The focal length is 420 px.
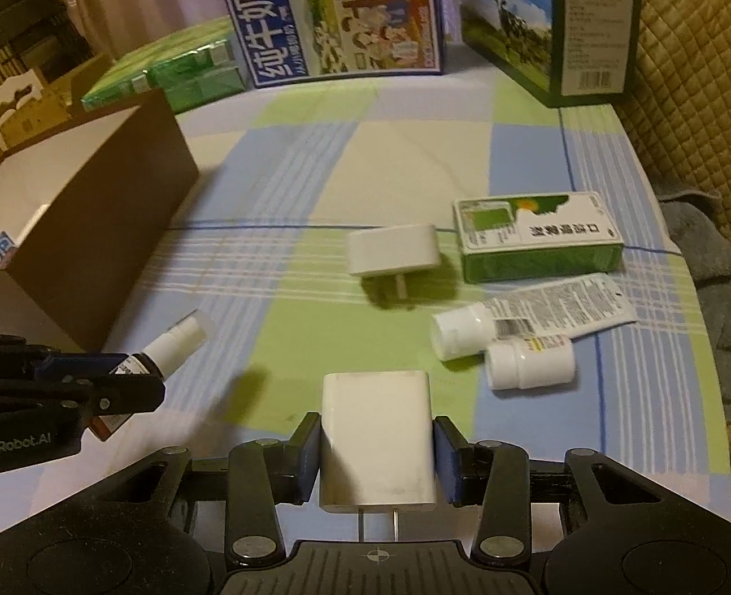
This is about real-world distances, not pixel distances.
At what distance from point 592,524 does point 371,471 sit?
7.7 cm

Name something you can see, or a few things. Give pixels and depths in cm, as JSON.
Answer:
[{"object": "tube", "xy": [575, 303], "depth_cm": 24.9}, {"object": "white plug adapter", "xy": [375, 441], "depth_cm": 12.7}]

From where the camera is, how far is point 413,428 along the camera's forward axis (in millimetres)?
128

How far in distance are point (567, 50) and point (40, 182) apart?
699 mm

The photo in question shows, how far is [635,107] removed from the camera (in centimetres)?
50.6

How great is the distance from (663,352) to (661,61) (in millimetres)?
506

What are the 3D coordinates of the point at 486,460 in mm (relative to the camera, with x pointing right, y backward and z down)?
(29, -94, 39)

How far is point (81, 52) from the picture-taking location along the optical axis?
55.49 inches

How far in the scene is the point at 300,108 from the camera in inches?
19.62

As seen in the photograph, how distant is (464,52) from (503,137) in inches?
10.56

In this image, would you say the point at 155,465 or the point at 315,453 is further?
the point at 315,453

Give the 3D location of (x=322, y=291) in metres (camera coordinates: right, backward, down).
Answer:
(-0.031, -0.301, -0.004)

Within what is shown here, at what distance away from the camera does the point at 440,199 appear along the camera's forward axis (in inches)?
13.49

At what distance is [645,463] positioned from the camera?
18.1 centimetres

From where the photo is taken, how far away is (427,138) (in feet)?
1.326

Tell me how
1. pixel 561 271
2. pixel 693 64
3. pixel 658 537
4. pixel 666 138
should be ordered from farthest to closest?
pixel 666 138 → pixel 693 64 → pixel 561 271 → pixel 658 537

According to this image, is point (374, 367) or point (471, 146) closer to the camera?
point (374, 367)

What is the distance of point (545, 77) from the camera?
1.292 ft
